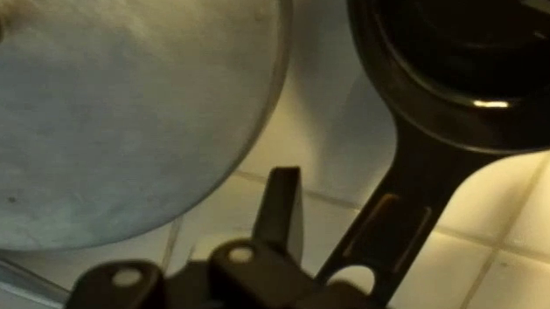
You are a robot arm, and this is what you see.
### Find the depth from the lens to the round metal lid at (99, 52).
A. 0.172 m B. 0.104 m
A. 0.172 m

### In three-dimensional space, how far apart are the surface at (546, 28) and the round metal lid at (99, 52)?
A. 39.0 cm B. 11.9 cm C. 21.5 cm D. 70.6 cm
B. 11.9 cm

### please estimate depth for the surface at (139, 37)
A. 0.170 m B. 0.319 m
A. 0.170 m

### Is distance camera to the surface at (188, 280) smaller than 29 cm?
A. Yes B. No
A. Yes

